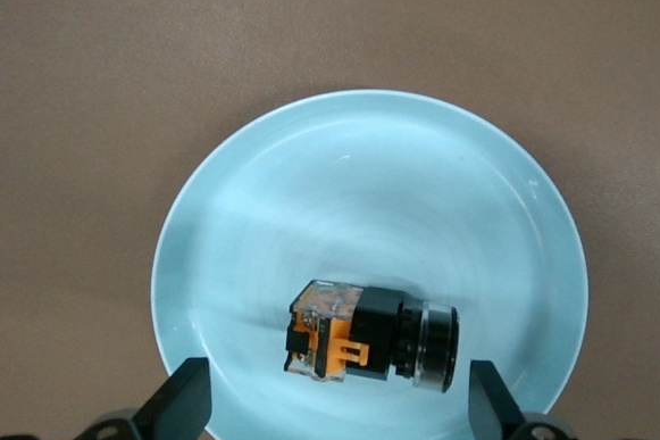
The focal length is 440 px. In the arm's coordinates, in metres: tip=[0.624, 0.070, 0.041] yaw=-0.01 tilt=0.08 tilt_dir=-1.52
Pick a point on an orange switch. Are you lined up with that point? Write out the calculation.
Orange switch: at (373, 333)
Spot straight below the gripper: (340, 372)
Gap right in the image ≈ 0.013 m
Gap up in the image ≈ 0.016 m
Image right, in the arm's axes = (cos(yaw), sin(yaw)) = (cos(-0.01), sin(-0.01)) = (1.000, -0.010)
Image up, in the arm's axes = (-sin(yaw), cos(yaw)) = (0.010, 1.000)
Move = gap right · image right + gap up · image up = 0.013 · (1.000, -0.010) + 0.016 · (0.010, 1.000) = (0.013, 0.016) m
New position = tip + move = (0.624, 0.070) + (0.013, 0.016) = (0.637, 0.086) m
Distance to move = √(0.013² + 0.016²) = 0.021 m
Lined up (within 0.02 m)? 0.021 ≥ 0.02, so no
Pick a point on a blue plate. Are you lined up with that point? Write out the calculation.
Blue plate: at (342, 155)
Spot straight below the gripper: (340, 372)
Gap right in the image ≈ 0.002 m
Gap up in the image ≈ 0.083 m
Image right, in the arm's axes = (cos(yaw), sin(yaw)) = (cos(-0.01), sin(-0.01)) = (1.000, -0.010)
Image up, in the arm's axes = (-sin(yaw), cos(yaw)) = (0.010, 1.000)
Move = gap right · image right + gap up · image up = 0.002 · (1.000, -0.010) + 0.083 · (0.010, 1.000) = (0.003, 0.083) m
New position = tip + move = (0.624, 0.070) + (0.003, 0.083) = (0.627, 0.153) m
Distance to move = √(0.003² + 0.083²) = 0.083 m
Lined up (within 0.02 m)? 0.083 ≥ 0.02, so no
